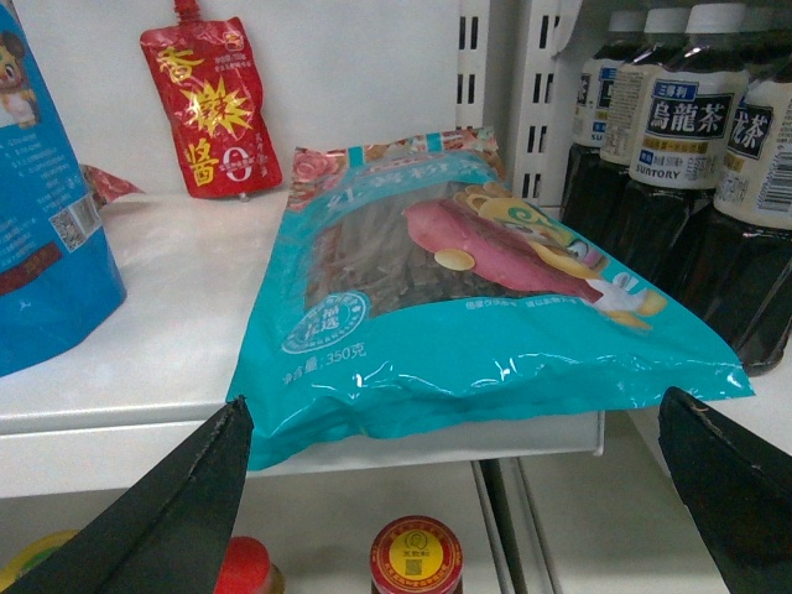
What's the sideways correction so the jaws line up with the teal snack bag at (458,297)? 15 millimeters to the right
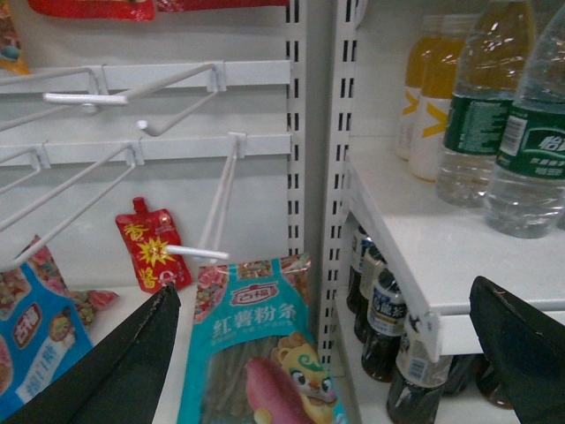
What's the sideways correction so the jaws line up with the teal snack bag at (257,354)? 50 millimeters to the left
